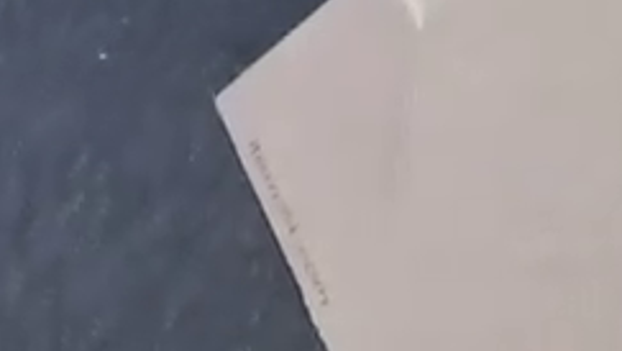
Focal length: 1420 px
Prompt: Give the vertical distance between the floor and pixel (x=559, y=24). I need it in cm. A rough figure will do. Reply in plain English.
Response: Relative to the floor, the height of pixel (x=559, y=24) is 12 cm.

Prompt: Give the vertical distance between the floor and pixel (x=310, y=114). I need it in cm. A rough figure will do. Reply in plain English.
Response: Measured up from the floor, pixel (x=310, y=114) is at 4 cm.

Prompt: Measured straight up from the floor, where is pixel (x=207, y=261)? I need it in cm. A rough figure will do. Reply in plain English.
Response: Relative to the floor, the height of pixel (x=207, y=261) is 0 cm.

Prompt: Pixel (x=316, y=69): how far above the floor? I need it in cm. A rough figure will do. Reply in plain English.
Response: Measured up from the floor, pixel (x=316, y=69) is at 5 cm.

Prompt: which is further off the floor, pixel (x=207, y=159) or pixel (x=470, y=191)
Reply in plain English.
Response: Of pixel (x=207, y=159) and pixel (x=470, y=191), pixel (x=470, y=191) is higher.

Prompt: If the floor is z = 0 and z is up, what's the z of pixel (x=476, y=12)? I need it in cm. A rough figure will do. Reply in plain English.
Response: Pixel (x=476, y=12) is 10 cm above the floor.

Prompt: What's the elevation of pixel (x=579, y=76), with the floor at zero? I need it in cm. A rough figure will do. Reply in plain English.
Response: Measured up from the floor, pixel (x=579, y=76) is at 12 cm.

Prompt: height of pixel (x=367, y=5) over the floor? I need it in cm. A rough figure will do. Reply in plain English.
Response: Relative to the floor, the height of pixel (x=367, y=5) is 7 cm.

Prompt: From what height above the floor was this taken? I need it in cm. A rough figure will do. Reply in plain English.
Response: The lens's height over the floor is 26 cm.

